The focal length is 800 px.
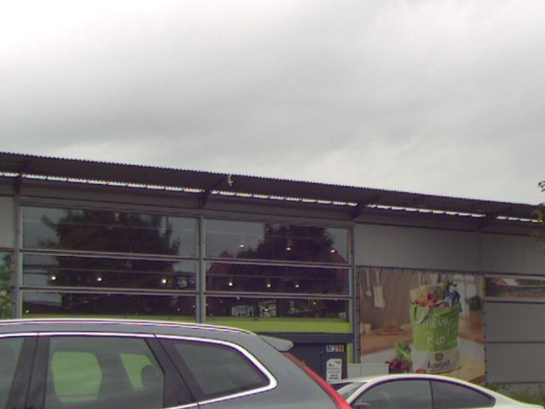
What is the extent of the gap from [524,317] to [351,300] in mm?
5343

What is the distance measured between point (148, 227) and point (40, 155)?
532cm

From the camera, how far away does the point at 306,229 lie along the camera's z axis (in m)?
21.8

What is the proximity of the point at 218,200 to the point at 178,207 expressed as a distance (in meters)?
0.97

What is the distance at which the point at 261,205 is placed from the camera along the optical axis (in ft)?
58.4

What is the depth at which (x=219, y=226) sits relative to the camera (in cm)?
1831

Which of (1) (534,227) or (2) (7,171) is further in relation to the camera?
(1) (534,227)

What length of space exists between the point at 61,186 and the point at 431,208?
29.0 feet

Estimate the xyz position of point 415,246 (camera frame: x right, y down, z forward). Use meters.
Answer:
(3.49, 1.00, 19.45)

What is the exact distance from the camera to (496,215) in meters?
20.5

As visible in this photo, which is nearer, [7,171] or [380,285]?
[7,171]

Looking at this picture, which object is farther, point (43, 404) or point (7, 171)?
point (7, 171)

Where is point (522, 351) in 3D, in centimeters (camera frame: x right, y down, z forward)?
(653, 367, 2037)

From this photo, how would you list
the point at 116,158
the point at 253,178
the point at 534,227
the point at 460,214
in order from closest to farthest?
1. the point at 116,158
2. the point at 253,178
3. the point at 534,227
4. the point at 460,214

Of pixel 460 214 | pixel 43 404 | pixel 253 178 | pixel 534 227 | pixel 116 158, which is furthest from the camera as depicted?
pixel 460 214

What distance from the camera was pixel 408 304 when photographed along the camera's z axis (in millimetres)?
19022

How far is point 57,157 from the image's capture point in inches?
618

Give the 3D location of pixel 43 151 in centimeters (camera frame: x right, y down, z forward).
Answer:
(-403, -86, 1435)

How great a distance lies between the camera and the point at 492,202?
19347 mm

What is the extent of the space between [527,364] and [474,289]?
102 inches

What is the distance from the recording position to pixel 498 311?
20.3 m

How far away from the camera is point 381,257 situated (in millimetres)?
18968

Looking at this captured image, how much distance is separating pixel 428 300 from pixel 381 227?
2.10 meters
